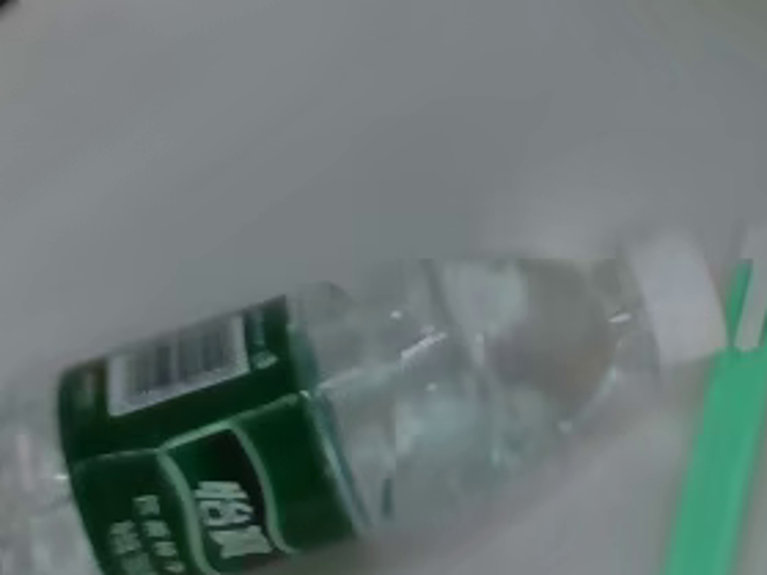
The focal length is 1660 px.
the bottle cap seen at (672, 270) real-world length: 34 millimetres.
